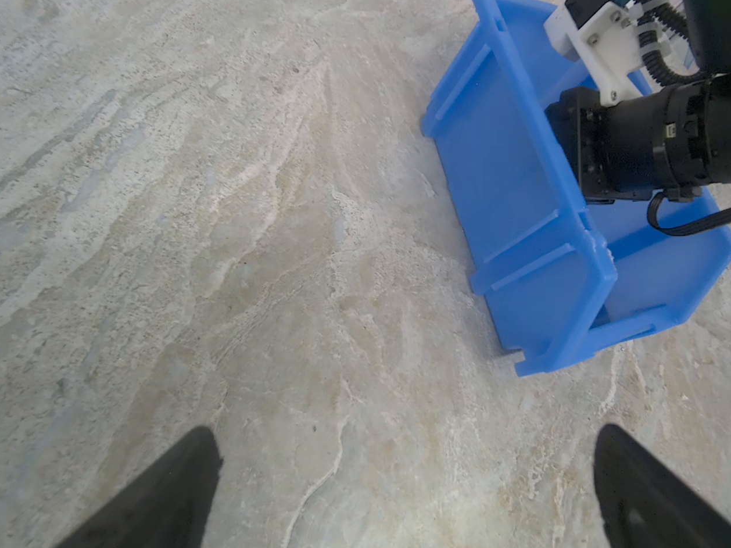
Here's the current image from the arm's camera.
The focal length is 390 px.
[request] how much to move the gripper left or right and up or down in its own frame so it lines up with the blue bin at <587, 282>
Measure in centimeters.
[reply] Move the gripper 9.6cm right and 3.1cm down.
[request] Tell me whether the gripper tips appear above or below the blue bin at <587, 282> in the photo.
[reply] In the photo, the gripper tips are below the blue bin at <587, 282>.
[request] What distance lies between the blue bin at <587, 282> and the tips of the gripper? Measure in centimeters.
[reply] Around 14.7cm, I'd say.
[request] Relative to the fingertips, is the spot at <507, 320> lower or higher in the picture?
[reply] The spot at <507, 320> is higher in the picture.
